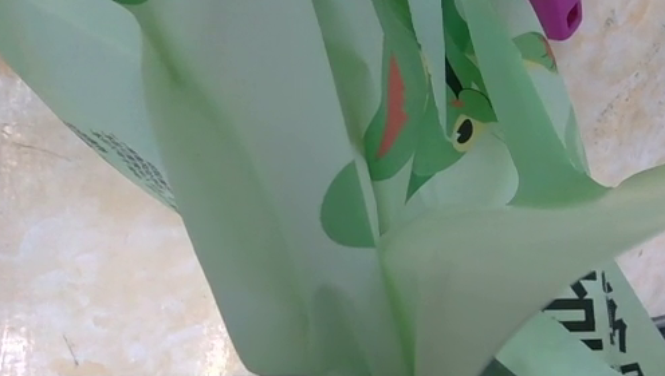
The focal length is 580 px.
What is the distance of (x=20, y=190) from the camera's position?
24.4 centimetres

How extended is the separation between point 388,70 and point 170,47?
0.189ft

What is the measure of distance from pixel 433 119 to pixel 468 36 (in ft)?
0.129

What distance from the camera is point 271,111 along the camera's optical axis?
0.132 m

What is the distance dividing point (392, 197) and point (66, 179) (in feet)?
0.513

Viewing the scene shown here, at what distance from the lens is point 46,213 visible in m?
0.253

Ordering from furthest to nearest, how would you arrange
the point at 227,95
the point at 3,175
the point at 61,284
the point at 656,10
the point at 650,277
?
the point at 650,277
the point at 656,10
the point at 61,284
the point at 3,175
the point at 227,95

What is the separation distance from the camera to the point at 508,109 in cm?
17.7

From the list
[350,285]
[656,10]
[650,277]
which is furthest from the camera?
[650,277]

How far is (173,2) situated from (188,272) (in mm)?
174

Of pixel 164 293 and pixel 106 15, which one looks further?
pixel 164 293

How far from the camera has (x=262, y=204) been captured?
0.399 ft

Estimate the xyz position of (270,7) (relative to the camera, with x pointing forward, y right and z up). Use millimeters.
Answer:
(148, -15, 45)

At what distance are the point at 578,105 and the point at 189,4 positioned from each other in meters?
0.294

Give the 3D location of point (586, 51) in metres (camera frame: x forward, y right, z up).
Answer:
(0.347, 0.158, 0.085)

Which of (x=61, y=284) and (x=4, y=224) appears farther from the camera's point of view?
(x=61, y=284)

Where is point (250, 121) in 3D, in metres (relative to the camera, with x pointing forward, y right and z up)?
(0.131, -0.018, 0.015)

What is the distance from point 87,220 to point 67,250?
0.66 inches

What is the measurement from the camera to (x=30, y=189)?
9.65 inches

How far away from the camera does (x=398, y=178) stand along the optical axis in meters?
0.158

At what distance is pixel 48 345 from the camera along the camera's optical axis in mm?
281

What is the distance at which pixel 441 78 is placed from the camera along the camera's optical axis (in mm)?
177

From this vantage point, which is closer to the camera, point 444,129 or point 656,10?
point 444,129
